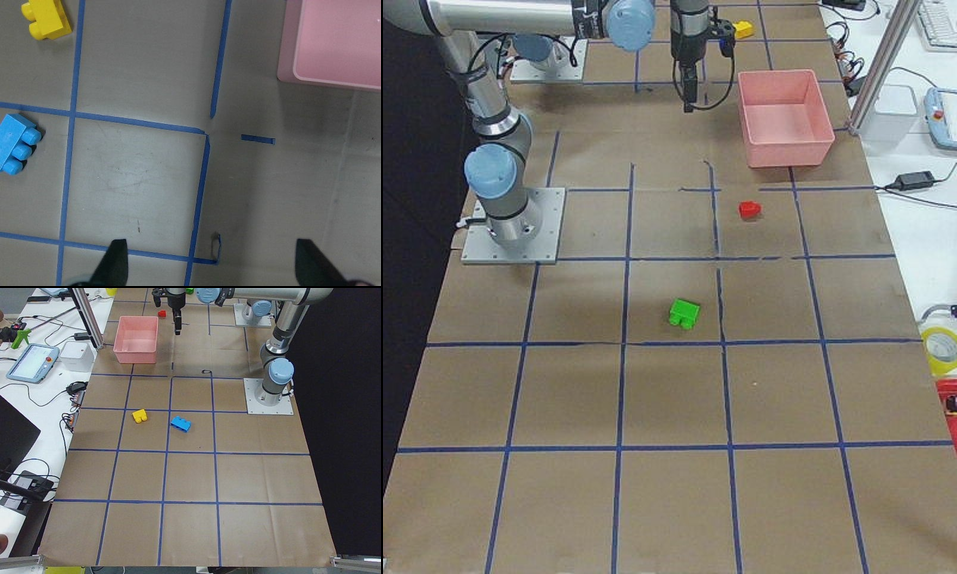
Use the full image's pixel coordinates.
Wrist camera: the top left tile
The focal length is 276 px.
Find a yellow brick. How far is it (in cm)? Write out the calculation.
Position in the image: (47, 19)
Edges: (29, 24), (65, 11)
Span in pixels = sqrt((65 - 29)**2 + (24 - 11)**2) = 38 px
True span ~ 6.0 cm
Depth = focal length * true span / span in pixels = 276 * 6.0 / 38 = 43.6 cm
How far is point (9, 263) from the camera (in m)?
0.516
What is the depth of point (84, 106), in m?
0.480
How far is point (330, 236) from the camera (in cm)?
50.9
